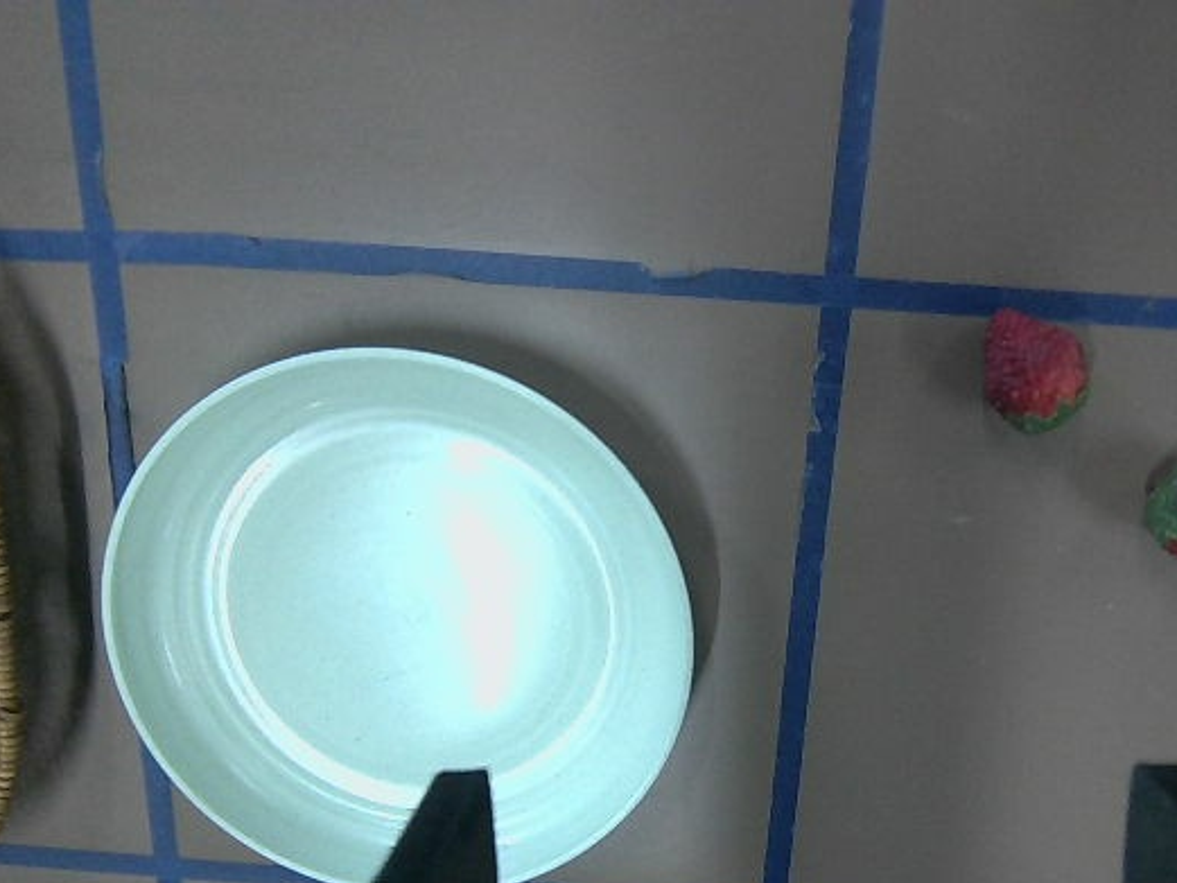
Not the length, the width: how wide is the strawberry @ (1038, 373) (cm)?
3.0cm.
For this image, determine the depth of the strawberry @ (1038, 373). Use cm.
32.0cm.
